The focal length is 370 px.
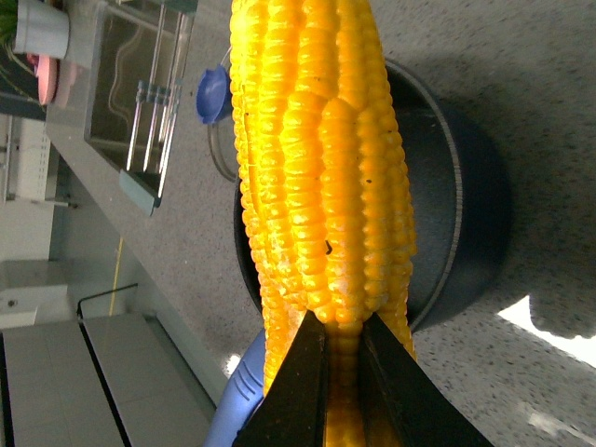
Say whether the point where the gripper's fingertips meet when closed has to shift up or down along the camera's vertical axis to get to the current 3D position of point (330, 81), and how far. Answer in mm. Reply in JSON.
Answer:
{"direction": "up", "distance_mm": 57}

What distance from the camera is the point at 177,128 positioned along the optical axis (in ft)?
1.810

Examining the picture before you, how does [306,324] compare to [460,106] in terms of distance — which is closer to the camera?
[306,324]

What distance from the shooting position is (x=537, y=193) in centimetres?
20.0

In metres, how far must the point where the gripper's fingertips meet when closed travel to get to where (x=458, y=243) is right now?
0.077

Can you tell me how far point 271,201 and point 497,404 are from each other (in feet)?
0.677

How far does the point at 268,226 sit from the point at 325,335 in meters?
0.030

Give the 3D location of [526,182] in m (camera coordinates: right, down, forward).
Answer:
(0.127, -0.026, 0.204)

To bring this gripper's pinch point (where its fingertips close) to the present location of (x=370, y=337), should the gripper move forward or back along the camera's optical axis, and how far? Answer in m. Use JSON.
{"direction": "back", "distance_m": 0.018}

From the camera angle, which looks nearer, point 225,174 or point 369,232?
point 369,232

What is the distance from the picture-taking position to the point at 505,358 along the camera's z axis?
0.213 metres

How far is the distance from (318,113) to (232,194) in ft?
1.160

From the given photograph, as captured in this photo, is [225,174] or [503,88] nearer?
[503,88]

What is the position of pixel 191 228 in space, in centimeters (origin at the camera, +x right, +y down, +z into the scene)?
(-14.6, 0.1, 50.8)

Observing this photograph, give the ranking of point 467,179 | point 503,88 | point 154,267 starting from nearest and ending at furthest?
1. point 467,179
2. point 503,88
3. point 154,267

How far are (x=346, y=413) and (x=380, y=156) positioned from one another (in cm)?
6.1

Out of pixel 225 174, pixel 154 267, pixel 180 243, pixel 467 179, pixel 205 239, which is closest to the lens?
pixel 467 179

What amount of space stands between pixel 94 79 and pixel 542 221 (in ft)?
3.537

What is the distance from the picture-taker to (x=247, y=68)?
93 mm

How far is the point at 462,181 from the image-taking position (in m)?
0.146

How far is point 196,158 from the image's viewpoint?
50.1 cm

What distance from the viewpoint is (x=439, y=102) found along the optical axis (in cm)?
15.1

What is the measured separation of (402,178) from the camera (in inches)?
3.70

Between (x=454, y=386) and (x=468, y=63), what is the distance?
0.668 feet

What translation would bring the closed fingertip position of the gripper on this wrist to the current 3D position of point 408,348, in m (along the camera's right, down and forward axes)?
(0.023, 0.011, 0.003)

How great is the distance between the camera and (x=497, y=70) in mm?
217

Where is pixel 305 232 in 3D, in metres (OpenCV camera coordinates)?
(0.002, 0.001, 0.088)
